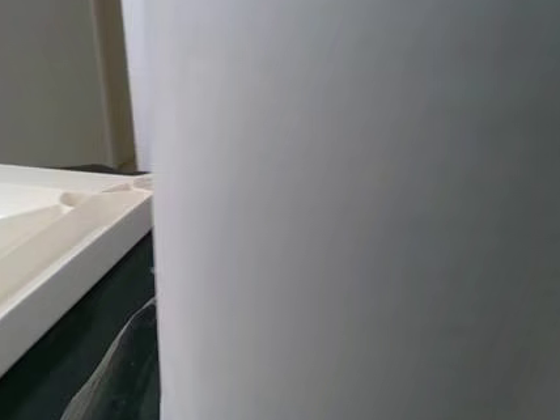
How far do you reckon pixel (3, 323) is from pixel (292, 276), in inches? 11.2
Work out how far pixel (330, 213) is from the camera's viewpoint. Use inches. 2.0
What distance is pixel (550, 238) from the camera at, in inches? 2.0
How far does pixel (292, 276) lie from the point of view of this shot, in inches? 2.1
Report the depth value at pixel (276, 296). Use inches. 2.2
